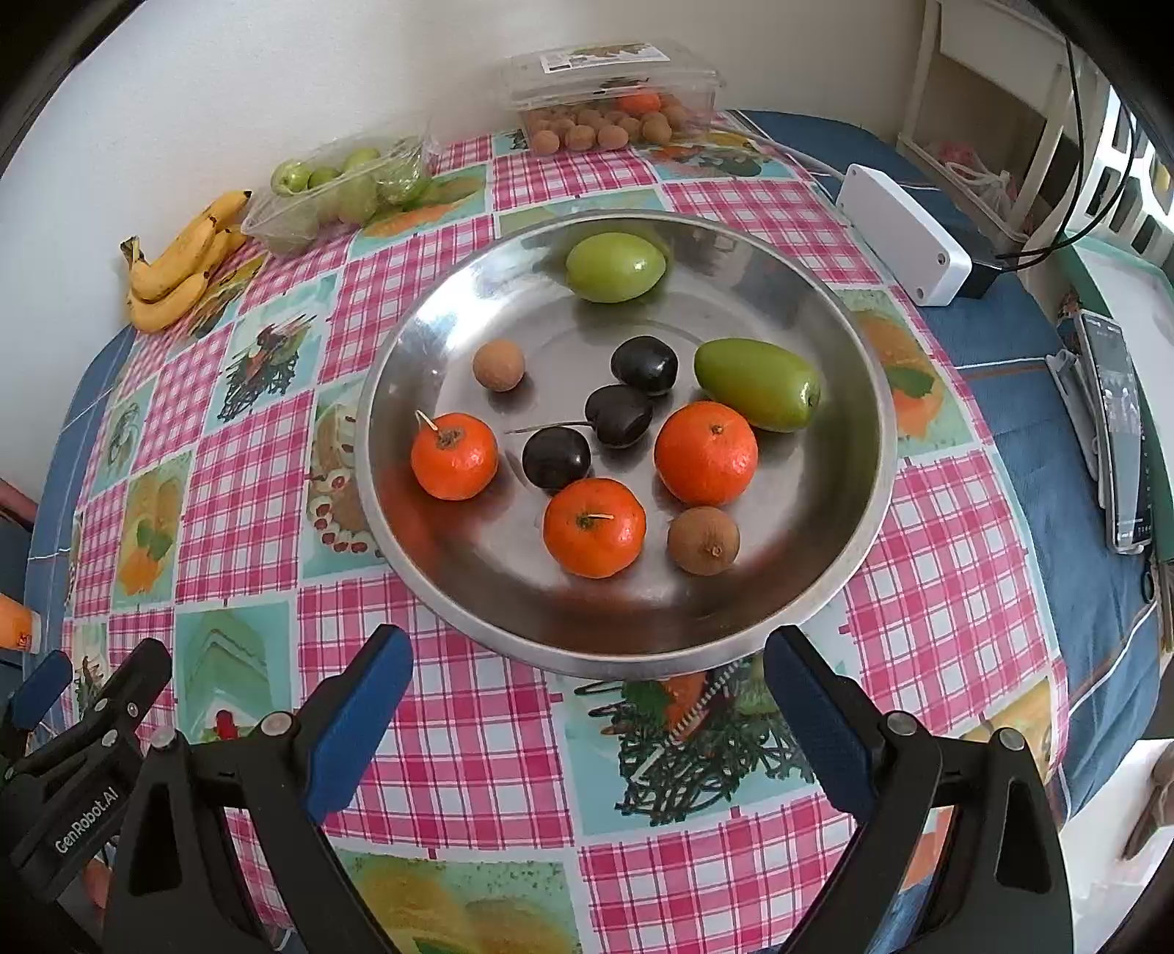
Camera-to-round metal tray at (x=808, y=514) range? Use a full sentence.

The estimated depth of the round metal tray at (x=808, y=514) from the camera is 16.8 centimeters.

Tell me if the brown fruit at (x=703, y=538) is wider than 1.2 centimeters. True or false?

true

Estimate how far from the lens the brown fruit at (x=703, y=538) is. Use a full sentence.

The distance between the camera and the brown fruit at (x=703, y=538) comes out to 15.4 centimeters.

